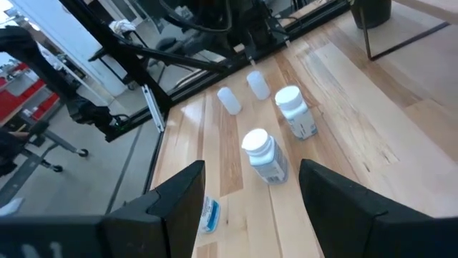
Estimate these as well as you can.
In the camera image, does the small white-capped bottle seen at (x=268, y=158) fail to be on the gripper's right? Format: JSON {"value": "no"}
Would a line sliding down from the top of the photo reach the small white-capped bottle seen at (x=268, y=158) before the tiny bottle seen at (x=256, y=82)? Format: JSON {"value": "no"}
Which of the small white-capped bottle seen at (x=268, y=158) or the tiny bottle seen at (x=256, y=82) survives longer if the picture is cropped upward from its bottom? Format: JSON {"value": "the tiny bottle"}
